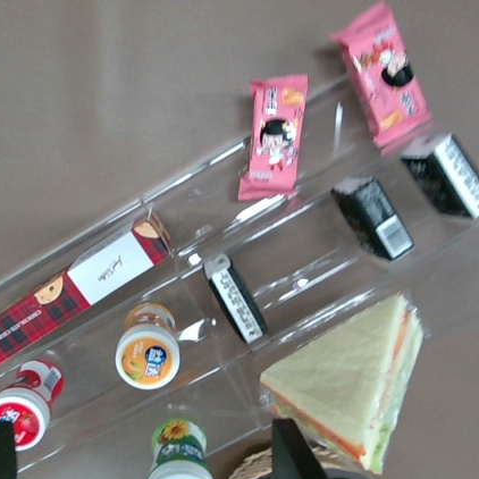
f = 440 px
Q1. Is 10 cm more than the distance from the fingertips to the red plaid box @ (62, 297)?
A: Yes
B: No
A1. B

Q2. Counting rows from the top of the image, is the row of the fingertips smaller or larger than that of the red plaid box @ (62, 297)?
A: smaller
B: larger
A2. B

